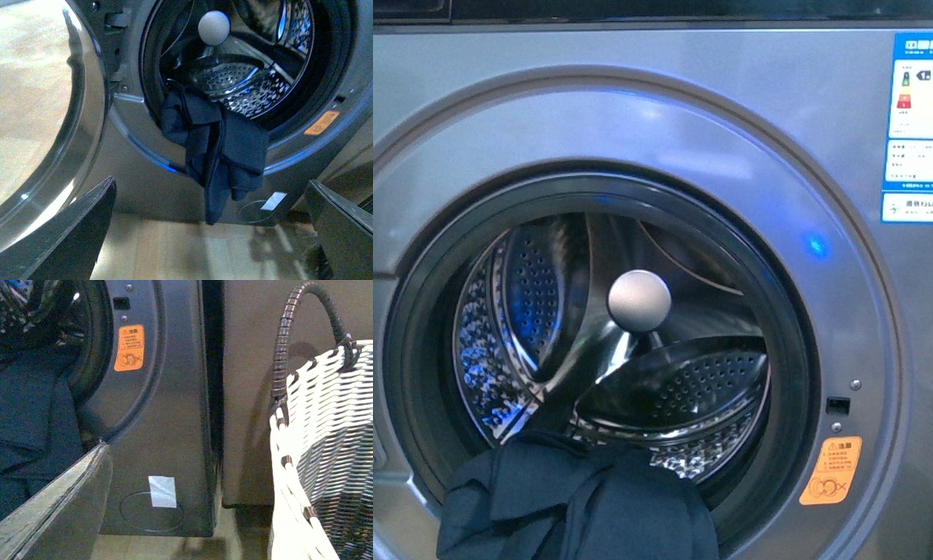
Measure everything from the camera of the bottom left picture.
measured fingertip distance to the grey-and-white woven basket seen at (350,420): 36.3 cm
the machine seen at (172,293) horizontal side vs hand: left
forward distance from the gripper tips along the tool axis to the dark handle seen at (307,327): 30.9 cm
the dark handle seen at (307,327) L-R distance from jaws: 10.6 cm right
forward reach from fingertips to the machine seen at (172,293): 29.1 cm
